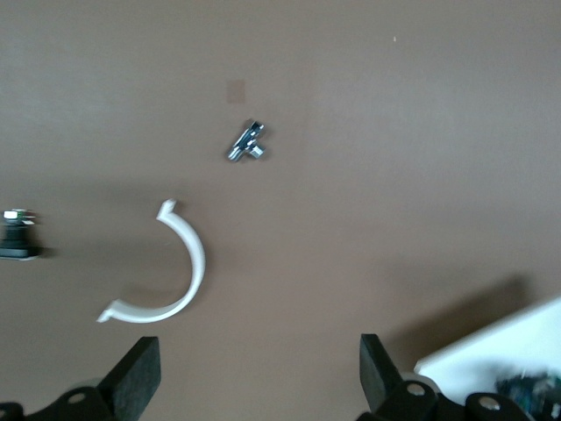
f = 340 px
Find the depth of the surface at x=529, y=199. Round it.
About 49 cm.
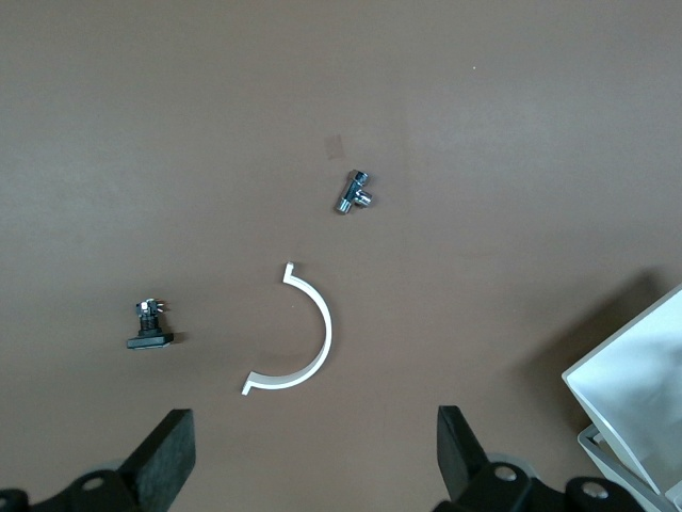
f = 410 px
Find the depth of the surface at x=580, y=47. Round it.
About 55 cm.
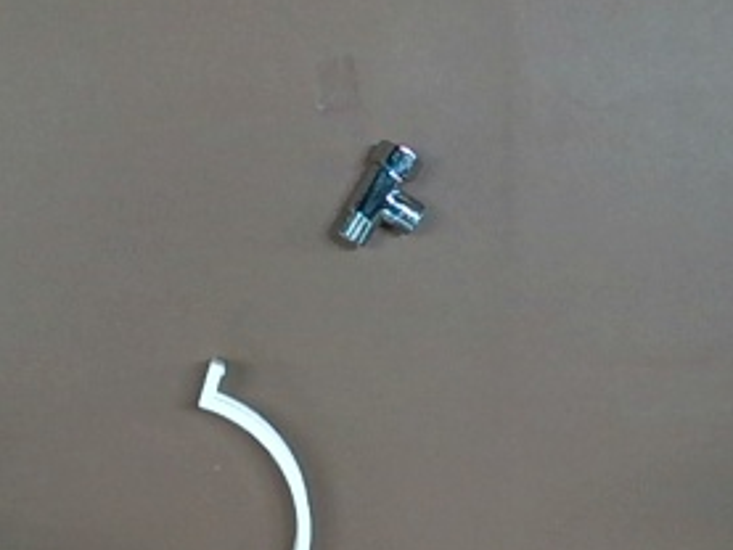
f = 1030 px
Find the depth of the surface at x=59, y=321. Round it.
About 56 cm.
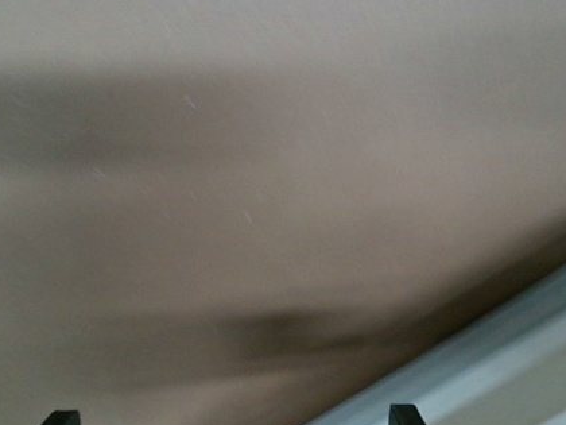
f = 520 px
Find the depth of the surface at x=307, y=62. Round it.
About 17 cm.
